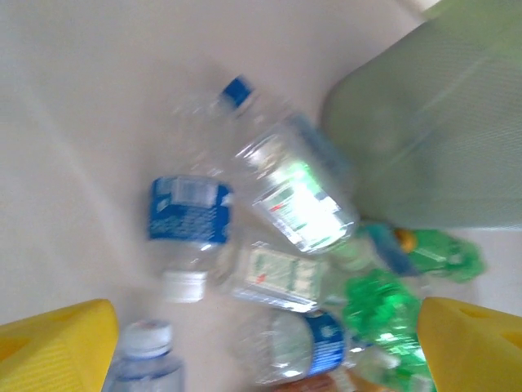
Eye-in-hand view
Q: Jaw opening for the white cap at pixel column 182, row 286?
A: 1.2 inches
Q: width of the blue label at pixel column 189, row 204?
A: 2.2 inches
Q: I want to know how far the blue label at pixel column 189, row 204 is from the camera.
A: 8.9 inches
